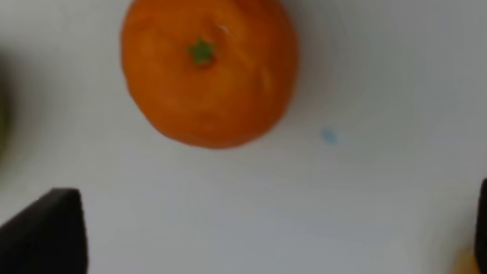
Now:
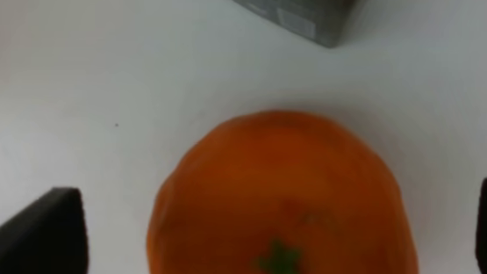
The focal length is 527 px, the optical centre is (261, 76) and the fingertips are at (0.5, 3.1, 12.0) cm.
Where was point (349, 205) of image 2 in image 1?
[248, 24]
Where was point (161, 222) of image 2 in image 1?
[129, 21]
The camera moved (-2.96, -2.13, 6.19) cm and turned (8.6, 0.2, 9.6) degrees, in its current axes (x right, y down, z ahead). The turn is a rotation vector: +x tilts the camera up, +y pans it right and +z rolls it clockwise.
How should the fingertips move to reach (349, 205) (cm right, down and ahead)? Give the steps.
Same point in image 1: (248, 24)
Lens distortion: small
Corrected for the turn = (248, 24) rotated by (-8.6, -0.2, -9.6) degrees = (244, 106)
Parallax in x = 244 - 349 = -105 px
Pixels from centre = 244 - 261 = -17 px
Depth = (focal length × move right - pixels from centre × move ahead) / parallax = (527 × (-2.96) - (-17) × 6.19) / (-105) = (-1559.92 - (-105.23)) / (-105) = -1454.69 / (-105) = 13.9 cm
Right of the camera = (x - centre x) × depth / focal length = (349 - 261) × 13.9 / 527 = 2.3 cm
Down from the camera = (y - centre y) × depth / focal length = (205 - 76) × 13.9 / 527 = 3.4 cm
From the fingertips = (right, down, depth) - fingertips = (2.3, 3.4, 13.9) - (0.5, 3.1, 12.0) = (1.8, 0.3, 1.9) cm
Between the fingers? no
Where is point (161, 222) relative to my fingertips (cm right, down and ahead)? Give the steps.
Same point in image 1: (129, 21)
Lens distortion: small
Corrected for the turn = (129, 21) rotated by (-8.6, -0.2, -9.6) degrees = (127, 123)
Parallax in y = 123 - 222 = -99 px
Pixels from centre = 123 - 76 = 47 px
Depth = (focal length × move down - pixels from centre × move ahead) / parallax = (527 × (-2.13) - 47 × 6.19) / (-99) = (-1122.51 - 290.93) / (-99) = -1413.44 / (-99) = 14.3 cm
Right of the camera = (x - centre x) × depth / focal length = (161 - 261) × 14.3 / 527 = -2.7 cm
Down from the camera = (y - centre y) × depth / focal length = (222 - 76) × 14.3 / 527 = 4.0 cm
From the fingertips = (right, down, depth) - fingertips = (-2.7, 4.0, 14.3) - (0.5, 3.1, 12.0) = (-3.2, 0.9, 2.3) cm
Between the fingers? no
